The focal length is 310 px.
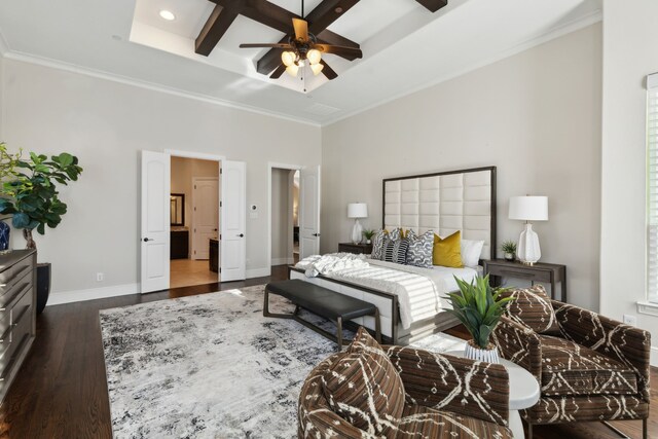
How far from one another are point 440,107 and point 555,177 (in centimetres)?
195

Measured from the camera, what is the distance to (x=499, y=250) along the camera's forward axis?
162 inches

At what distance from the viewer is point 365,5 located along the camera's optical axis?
359 cm

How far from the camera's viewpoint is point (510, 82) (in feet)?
13.2

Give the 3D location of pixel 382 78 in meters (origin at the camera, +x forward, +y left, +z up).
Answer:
(4.85, -0.83, 2.17)

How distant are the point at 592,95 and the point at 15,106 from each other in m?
7.06

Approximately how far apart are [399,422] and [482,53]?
14.7 feet

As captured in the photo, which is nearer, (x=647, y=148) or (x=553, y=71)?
(x=647, y=148)

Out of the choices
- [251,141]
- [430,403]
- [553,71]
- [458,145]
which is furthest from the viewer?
[251,141]

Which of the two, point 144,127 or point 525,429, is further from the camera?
point 144,127

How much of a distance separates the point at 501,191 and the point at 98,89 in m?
6.01

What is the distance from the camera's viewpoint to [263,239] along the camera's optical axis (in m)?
6.58

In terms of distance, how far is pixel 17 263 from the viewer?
258 centimetres

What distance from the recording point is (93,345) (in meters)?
3.07

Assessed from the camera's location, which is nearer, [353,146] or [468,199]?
[468,199]

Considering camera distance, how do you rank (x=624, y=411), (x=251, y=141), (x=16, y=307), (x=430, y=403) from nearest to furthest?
(x=430, y=403) → (x=624, y=411) → (x=16, y=307) → (x=251, y=141)

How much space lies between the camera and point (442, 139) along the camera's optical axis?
4.82 m

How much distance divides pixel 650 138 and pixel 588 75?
111cm

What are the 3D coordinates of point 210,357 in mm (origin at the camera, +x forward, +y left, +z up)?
(2811, 1062, -1233)

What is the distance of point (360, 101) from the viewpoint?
5832 millimetres

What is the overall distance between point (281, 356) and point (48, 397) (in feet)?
5.46

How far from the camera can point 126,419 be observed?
1972 mm

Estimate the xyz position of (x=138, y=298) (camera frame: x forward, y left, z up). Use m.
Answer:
(4.77, 2.89, -1.20)
